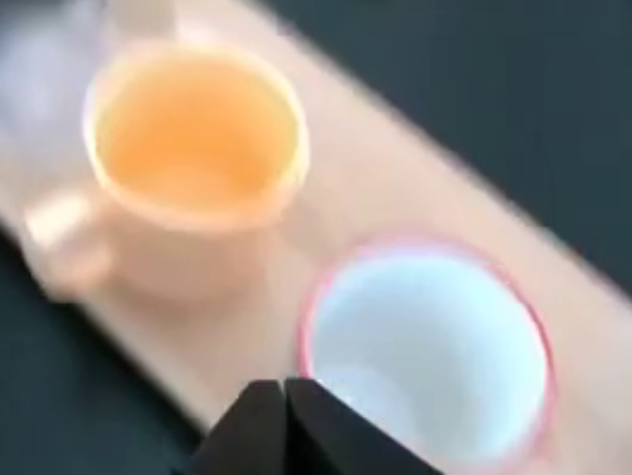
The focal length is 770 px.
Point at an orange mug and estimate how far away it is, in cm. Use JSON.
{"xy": [196, 153], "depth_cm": 37.2}
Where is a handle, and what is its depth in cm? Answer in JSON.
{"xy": [65, 242], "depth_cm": 30.4}
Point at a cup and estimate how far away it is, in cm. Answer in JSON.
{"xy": [435, 330], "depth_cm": 28.2}
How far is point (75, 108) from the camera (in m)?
0.36
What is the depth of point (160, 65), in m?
0.31
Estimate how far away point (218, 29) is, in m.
0.44
